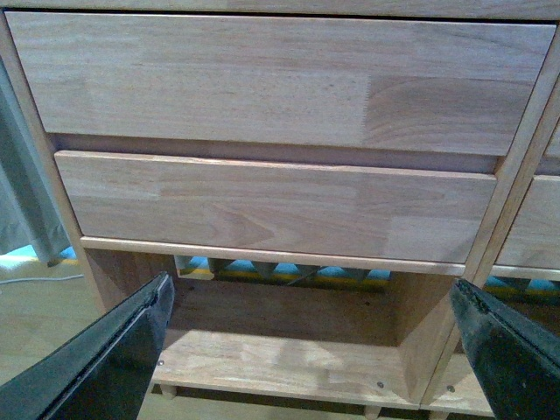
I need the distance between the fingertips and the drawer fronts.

34.8 centimeters.

